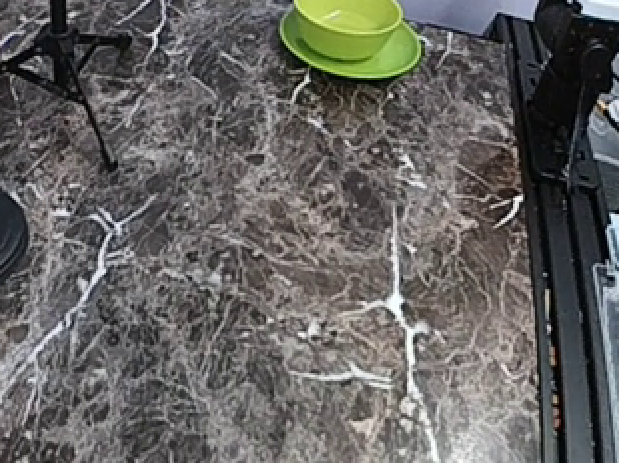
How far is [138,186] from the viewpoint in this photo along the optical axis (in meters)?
0.544

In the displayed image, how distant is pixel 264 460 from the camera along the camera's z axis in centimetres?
40.5

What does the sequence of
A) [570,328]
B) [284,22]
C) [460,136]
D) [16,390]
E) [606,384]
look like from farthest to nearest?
[284,22], [460,136], [570,328], [606,384], [16,390]

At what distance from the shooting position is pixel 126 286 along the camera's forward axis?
0.477 meters

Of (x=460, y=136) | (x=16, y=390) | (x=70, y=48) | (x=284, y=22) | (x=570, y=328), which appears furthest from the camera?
(x=284, y=22)

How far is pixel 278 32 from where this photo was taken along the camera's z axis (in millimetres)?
721

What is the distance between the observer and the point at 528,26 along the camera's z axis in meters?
0.823

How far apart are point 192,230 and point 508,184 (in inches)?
11.31

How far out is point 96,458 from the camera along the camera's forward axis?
38.9 centimetres

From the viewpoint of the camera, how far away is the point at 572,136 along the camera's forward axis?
62.6 cm

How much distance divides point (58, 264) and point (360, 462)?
0.845ft

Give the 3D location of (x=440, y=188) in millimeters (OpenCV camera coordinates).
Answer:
(114, -38, 590)

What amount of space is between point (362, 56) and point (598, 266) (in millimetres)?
301

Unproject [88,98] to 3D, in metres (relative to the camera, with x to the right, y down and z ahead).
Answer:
(-0.205, -0.126, 0.611)

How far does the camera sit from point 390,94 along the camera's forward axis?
67.1 centimetres

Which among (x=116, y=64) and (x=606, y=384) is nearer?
(x=606, y=384)

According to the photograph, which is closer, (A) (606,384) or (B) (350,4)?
(A) (606,384)

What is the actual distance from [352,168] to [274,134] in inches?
3.00

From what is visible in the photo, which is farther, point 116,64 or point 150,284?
point 116,64

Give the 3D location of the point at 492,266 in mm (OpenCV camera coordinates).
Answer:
(147, 27, 538)

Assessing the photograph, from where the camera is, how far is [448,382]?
460 millimetres

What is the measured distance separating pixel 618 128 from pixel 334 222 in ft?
1.143
